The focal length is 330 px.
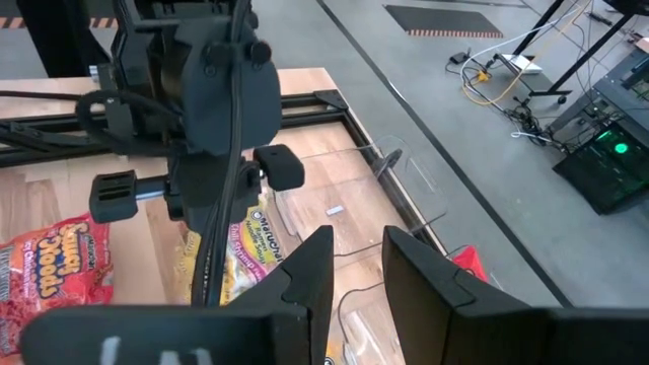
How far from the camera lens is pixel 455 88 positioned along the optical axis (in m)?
2.64

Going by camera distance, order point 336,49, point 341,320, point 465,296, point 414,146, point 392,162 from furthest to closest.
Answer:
point 336,49 → point 414,146 → point 392,162 → point 341,320 → point 465,296

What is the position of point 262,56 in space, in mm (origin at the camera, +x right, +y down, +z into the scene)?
(-40, -76, 193)

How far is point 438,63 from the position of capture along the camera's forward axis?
2.81 meters

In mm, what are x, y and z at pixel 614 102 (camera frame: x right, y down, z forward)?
(1949, -556, 2212)

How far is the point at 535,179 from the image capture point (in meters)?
2.25

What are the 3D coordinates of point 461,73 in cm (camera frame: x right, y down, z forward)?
(113.0, -94.4, 277.3)

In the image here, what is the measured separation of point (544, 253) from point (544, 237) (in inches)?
4.93

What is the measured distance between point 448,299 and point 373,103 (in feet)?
7.26

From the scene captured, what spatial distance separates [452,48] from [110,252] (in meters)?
3.31

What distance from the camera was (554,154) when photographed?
2513 millimetres

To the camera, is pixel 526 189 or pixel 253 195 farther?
pixel 526 189

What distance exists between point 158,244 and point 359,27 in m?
2.76

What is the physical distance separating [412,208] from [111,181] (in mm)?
472

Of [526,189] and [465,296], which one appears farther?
[526,189]

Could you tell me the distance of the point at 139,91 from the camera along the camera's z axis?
1.426 feet

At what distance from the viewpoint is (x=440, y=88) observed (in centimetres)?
256.8

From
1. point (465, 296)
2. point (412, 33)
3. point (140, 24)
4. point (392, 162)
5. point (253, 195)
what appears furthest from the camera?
point (412, 33)

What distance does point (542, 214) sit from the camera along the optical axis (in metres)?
2.06

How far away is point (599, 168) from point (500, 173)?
696 millimetres

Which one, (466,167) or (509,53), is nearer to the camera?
(466,167)

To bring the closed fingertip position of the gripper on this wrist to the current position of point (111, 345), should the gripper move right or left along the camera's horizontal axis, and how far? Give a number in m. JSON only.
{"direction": "left", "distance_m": 0.035}

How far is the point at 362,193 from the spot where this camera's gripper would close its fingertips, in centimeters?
51.0

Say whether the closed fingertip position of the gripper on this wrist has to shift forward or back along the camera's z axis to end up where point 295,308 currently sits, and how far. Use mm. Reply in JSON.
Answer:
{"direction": "back", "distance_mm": 53}

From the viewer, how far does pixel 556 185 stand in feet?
7.53

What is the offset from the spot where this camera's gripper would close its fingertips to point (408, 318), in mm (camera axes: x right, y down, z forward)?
(9, 14, -30)

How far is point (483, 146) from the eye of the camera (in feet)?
7.50
